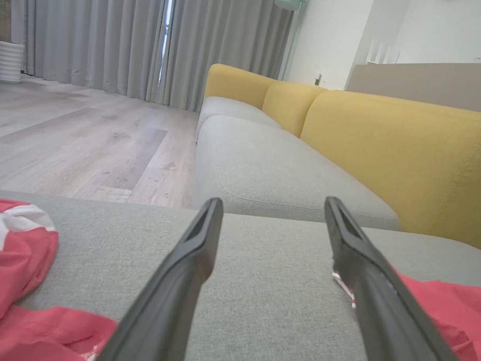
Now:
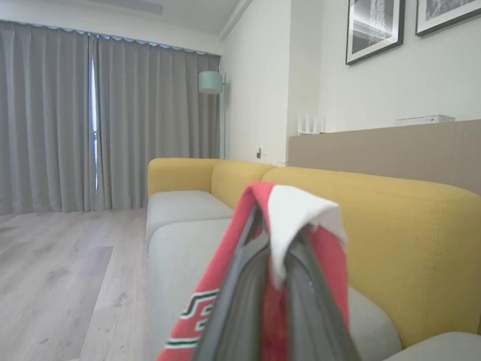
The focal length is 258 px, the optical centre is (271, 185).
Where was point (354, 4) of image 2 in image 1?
out of view
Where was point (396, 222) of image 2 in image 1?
[438, 137]
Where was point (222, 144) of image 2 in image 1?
[283, 66]
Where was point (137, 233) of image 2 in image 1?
[188, 127]
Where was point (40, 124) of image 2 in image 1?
[119, 6]
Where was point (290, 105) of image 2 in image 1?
[366, 30]
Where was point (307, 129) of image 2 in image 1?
[377, 59]
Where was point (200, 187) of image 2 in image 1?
[252, 102]
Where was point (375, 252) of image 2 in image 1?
[406, 165]
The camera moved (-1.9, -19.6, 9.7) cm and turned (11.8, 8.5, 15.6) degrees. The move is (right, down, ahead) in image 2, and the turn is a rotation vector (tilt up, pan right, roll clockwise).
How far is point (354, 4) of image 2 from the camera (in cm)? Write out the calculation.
In image 1: out of view, so can't triangulate
Depth by eye ≈ 161.3 cm
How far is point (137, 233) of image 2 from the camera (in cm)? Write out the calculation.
In image 1: (188, 127)
Lens distortion: small
With the camera's turn undone = (188, 127) rotated by (-11.8, -8.5, -15.6) degrees = (139, 209)
Shift in y = 209 − 233 = -24 px
Pixels from centre = 209 − 185 = 24 px
Depth = (focal length × move down − pixels from centre × move ahead) / shift = (258 × (-19.6) − 24 × 9.7) / (-24) = (-5056.8 − 232.8) / (-24) = -5289.6 / (-24) = 220.4 cm
